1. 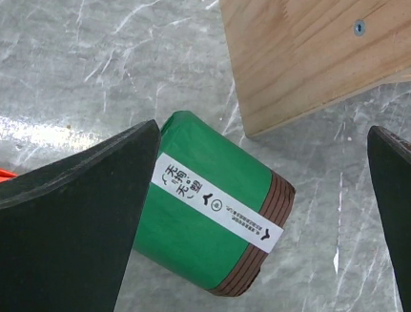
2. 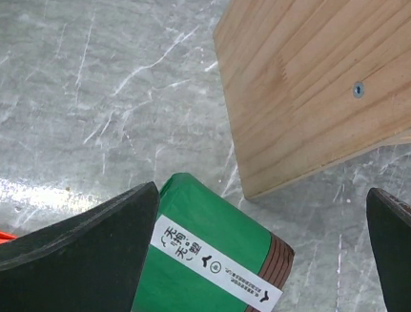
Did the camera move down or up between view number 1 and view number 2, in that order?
up
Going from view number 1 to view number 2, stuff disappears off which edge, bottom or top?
bottom
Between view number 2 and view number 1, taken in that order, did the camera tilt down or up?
down
